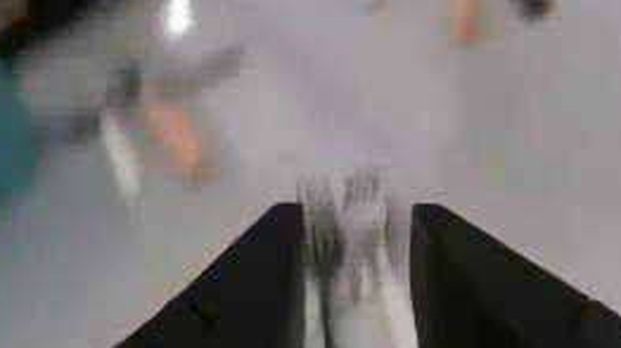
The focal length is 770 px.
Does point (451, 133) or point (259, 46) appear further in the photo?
point (259, 46)

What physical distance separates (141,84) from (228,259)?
55.9 cm

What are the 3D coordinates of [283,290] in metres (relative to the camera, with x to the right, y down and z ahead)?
(-0.003, 0.012, 0.080)

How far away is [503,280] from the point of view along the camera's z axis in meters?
0.08

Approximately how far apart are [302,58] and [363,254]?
0.622ft

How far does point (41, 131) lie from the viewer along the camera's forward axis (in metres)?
0.63

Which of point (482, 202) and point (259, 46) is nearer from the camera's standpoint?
point (482, 202)

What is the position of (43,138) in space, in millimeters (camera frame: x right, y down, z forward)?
(-220, -30, 622)

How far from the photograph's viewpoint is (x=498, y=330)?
7.4 centimetres

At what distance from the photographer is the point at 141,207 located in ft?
1.74

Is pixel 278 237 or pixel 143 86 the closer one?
pixel 278 237

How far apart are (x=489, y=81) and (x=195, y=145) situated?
0.20 metres

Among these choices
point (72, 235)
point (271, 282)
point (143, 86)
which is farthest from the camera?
point (143, 86)

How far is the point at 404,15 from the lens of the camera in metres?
0.56

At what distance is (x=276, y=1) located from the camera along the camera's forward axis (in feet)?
2.06

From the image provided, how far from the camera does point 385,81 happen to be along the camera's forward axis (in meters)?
0.52

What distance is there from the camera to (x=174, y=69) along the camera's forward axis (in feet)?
2.03

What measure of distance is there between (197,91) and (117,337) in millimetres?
207

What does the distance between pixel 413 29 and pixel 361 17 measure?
4.8cm

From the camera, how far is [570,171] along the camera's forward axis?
42.1cm

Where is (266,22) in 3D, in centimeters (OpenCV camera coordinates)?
(-3.6, -12.4, 61.3)

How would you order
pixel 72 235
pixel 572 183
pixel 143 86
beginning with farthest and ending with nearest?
pixel 143 86 > pixel 72 235 > pixel 572 183

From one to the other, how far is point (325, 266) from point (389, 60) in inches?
6.57
